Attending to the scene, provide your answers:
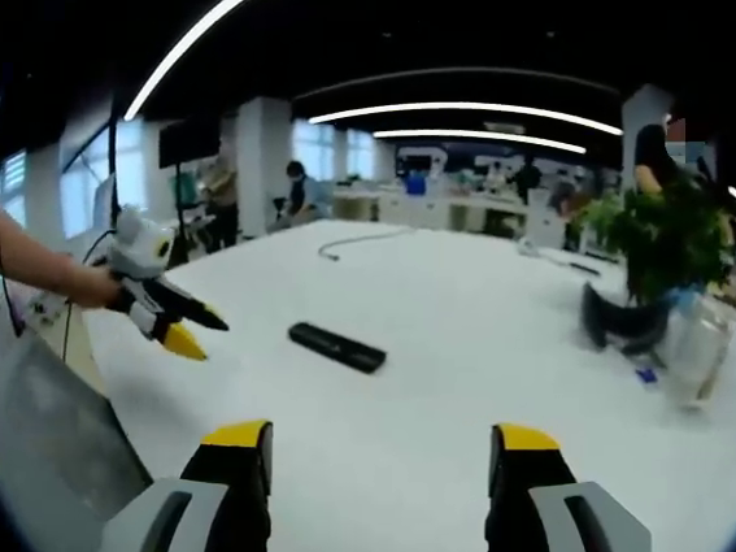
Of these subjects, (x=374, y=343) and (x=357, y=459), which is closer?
(x=357, y=459)

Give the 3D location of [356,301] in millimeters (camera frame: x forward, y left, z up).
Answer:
(498, 21, -47)

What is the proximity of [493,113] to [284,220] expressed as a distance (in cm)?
429.6

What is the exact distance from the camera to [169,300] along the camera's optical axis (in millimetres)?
282

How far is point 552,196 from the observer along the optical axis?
2.44m

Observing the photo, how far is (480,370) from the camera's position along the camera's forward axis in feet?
1.00

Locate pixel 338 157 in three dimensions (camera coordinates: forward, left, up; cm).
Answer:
(494.4, 58.5, 228.4)

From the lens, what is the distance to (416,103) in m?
3.99

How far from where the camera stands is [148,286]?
26.0cm

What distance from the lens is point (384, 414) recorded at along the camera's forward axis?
0.827ft

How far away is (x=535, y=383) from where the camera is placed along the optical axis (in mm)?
271

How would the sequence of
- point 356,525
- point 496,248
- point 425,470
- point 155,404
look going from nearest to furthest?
point 356,525 < point 425,470 < point 155,404 < point 496,248

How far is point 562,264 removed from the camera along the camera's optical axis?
0.72m

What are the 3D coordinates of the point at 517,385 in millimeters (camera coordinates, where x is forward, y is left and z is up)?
(275, -178, -129)

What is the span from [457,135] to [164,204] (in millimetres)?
5015

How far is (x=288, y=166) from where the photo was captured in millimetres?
2662

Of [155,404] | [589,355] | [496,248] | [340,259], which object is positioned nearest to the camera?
[155,404]

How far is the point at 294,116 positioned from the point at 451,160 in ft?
9.81

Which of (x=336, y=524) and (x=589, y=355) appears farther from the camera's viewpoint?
(x=589, y=355)

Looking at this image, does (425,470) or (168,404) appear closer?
(425,470)

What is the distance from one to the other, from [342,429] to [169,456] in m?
0.19

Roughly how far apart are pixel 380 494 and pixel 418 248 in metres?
0.74

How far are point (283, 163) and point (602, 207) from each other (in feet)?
12.63
